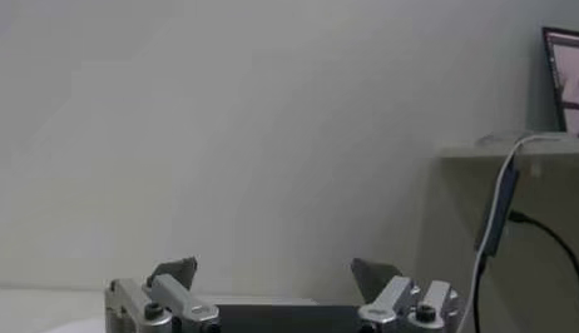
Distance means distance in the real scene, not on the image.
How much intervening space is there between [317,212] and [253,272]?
5.97 inches

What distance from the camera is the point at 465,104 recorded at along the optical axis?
79.2 cm

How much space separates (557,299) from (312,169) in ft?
1.83

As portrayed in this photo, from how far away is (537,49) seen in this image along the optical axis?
2.714ft

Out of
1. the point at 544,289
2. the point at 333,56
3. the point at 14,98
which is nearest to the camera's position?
the point at 14,98

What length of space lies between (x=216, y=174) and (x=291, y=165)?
0.13 m

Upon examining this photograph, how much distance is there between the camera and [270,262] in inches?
27.78

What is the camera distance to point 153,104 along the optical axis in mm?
652

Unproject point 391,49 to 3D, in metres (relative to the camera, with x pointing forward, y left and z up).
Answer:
(0.752, -0.181, 0.209)

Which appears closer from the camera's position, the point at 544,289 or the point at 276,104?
the point at 276,104

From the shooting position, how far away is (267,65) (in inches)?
27.42

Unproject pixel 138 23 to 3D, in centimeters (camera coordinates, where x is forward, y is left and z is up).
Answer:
(64.4, 24.4, 23.1)

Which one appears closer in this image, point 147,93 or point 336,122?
point 147,93

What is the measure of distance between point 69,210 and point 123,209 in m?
0.08

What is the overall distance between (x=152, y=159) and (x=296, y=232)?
0.898 ft

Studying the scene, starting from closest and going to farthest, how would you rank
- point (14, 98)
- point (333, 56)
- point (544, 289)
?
point (14, 98), point (333, 56), point (544, 289)

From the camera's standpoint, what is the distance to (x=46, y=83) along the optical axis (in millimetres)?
613

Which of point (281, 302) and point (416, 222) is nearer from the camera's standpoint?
point (281, 302)

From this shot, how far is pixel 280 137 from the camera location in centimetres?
70.5

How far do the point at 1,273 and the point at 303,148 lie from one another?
524 millimetres

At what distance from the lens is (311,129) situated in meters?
0.72

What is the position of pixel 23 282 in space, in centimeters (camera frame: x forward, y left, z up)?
(60.7, 41.8, -18.2)

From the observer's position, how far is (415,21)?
76.2 centimetres
